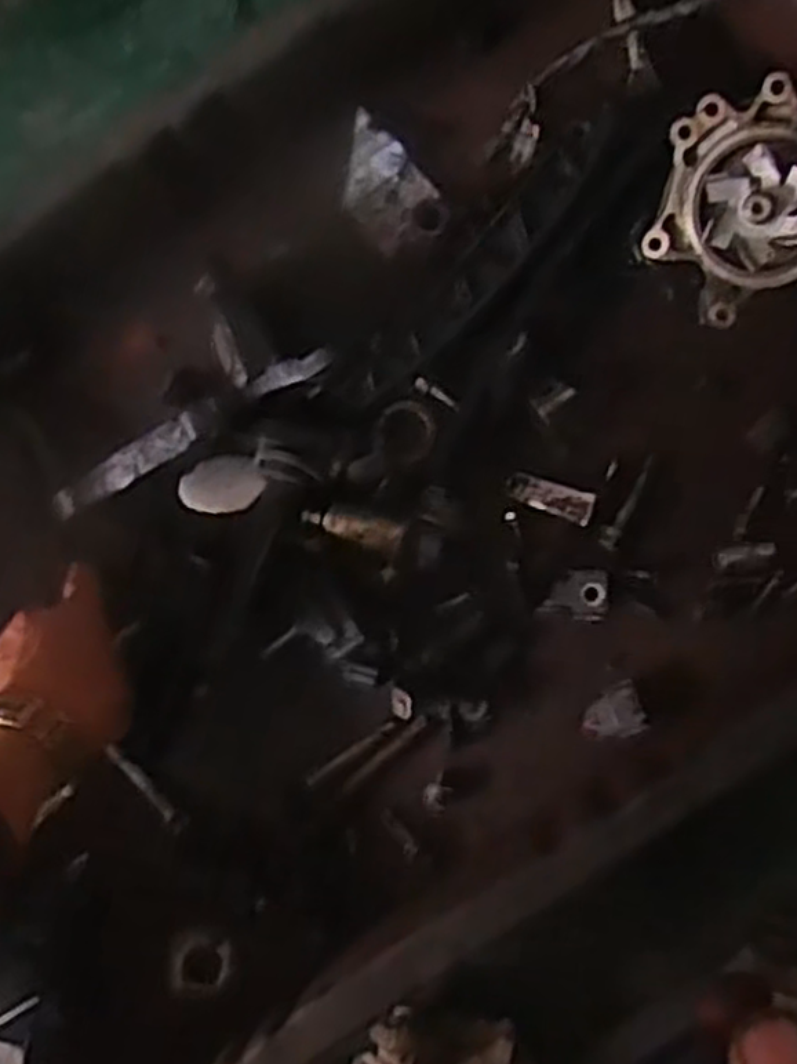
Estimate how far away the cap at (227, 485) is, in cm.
59.5
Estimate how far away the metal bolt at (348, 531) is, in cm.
58.5
